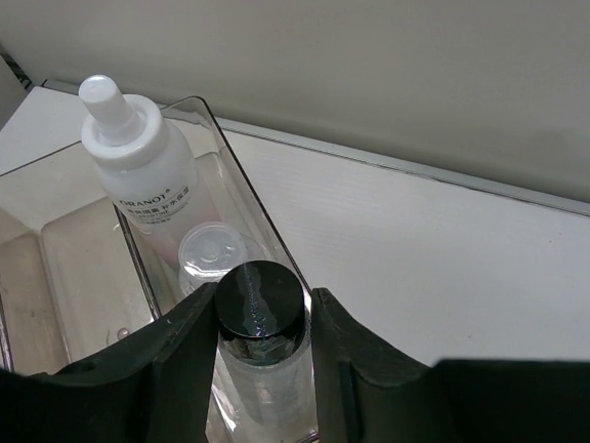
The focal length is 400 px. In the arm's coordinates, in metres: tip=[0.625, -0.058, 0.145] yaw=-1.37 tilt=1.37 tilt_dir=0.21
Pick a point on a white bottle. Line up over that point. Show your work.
White bottle: at (137, 150)
Spot straight below the gripper: (264, 293)
Offset right in the image ≈ -0.050 m
Offset up in the image ≈ 0.051 m
Image right, in the arm's axes = (cos(yaw), sin(yaw)) = (cos(-1.37), sin(-1.37)) = (0.199, -0.980)
Image up, in the arm's axes = (-sin(yaw), cos(yaw)) = (0.980, 0.199)
Move = offset right × image right + offset up × image up = -0.050 × (0.199, -0.980) + 0.051 × (0.980, 0.199) = (0.040, 0.059) m
New position = tip + move = (0.625, -0.058) + (0.040, 0.059) = (0.665, 0.001) m
Length of the move = √(0.040² + 0.059²) = 0.071 m
Lined up already (within 0.02 m)? 0.071 ≥ 0.02, so no
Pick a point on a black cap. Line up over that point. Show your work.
Black cap: at (257, 296)
Spot straight below the gripper: (264, 293)
Offset right in the image ≈ -0.001 m
Offset up in the image ≈ -0.009 m
Image right, in the arm's axes = (cos(yaw), sin(yaw)) = (cos(-1.37), sin(-1.37)) = (0.199, -0.980)
Image up, in the arm's axes = (-sin(yaw), cos(yaw)) = (0.980, 0.199)
Move = offset right × image right + offset up × image up = -0.001 × (0.199, -0.980) + (-0.009) × (0.980, 0.199) = (-0.009, -0.001) m
New position = tip + move = (0.625, -0.058) + (-0.009, -0.001) = (0.616, -0.059) m
Length of the move = √((-0.009)² + (-0.001)²) = 0.009 m
Lined up already (within 0.02 m)? 0.009 < 0.02, so yes
